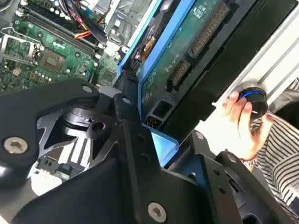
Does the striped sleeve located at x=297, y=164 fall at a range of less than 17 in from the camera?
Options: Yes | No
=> No
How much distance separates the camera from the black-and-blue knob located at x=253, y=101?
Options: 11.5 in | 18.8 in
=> 18.8 in
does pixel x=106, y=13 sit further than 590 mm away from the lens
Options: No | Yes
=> No
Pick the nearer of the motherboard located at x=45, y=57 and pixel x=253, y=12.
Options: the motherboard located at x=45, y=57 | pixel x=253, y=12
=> pixel x=253, y=12
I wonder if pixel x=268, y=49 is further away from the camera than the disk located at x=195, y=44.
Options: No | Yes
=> Yes
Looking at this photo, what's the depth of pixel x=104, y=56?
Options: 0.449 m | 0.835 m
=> 0.449 m
